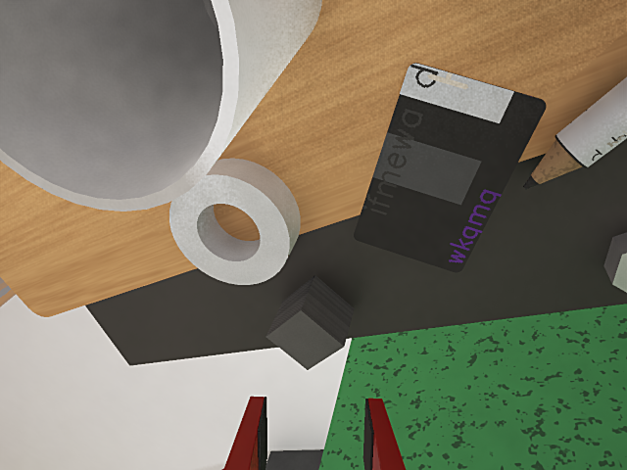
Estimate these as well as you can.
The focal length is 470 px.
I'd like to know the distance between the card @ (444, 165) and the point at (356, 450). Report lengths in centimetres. 47.7
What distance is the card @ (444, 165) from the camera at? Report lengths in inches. 7.8
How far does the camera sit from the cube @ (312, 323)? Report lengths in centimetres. 22.7
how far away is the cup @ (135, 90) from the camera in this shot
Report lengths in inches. 5.6
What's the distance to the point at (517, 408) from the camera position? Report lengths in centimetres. 54.2
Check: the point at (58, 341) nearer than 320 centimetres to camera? Yes
